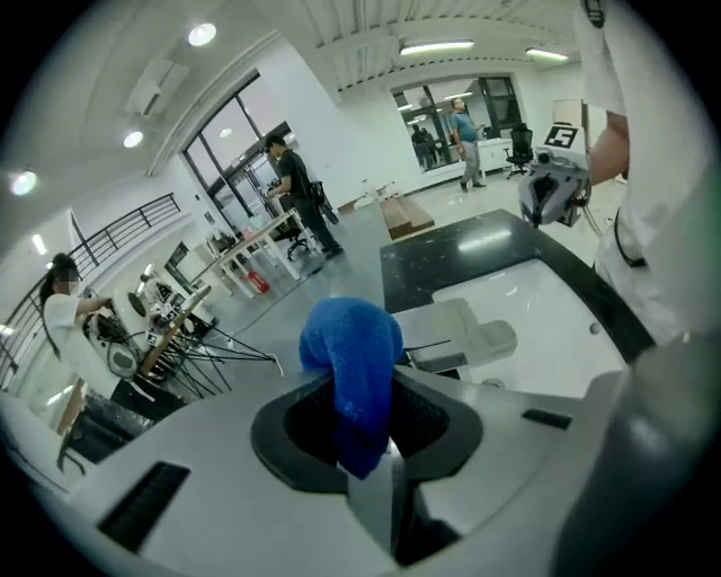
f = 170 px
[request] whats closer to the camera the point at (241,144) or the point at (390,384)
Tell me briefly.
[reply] The point at (390,384) is closer.
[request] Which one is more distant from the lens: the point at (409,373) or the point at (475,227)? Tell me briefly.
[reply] The point at (475,227) is deeper.
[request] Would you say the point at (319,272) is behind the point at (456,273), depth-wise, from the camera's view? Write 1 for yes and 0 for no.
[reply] 1
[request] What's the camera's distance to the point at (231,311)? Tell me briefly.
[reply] Depth: 230.1cm.
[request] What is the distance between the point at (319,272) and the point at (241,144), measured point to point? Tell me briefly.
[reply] Approximately 460.3cm.
